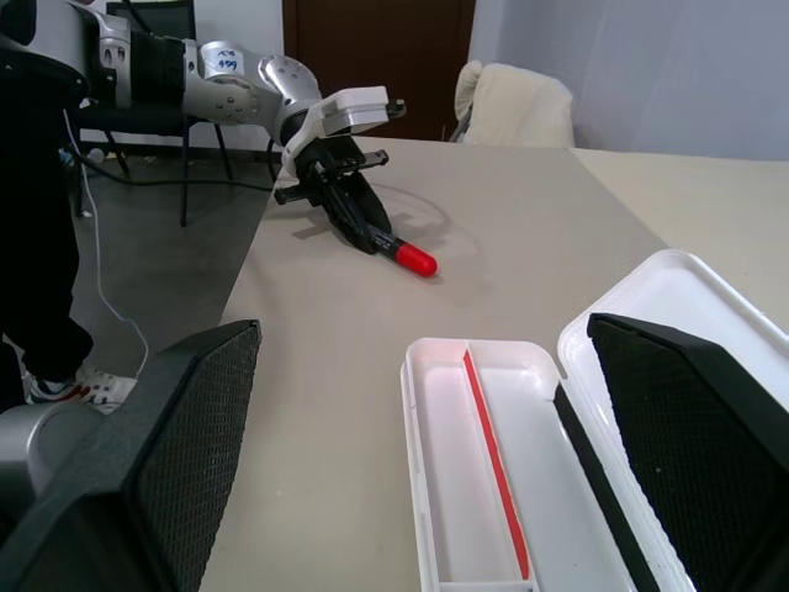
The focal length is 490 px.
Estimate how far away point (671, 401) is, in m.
0.07
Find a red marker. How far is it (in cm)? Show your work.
Position in the image: (401, 252)
Edges: (369, 234), (436, 272)
Size in pixels = √((436 - 369)² + (272 - 234)²) = 77 px
Actual size ≈ 6.3 cm
Distance from the camera = focal length × actual size / size in pixels = 490 × 6.3 / 77 = 40.1 cm
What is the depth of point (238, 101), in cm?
40.7
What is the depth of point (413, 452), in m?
0.25
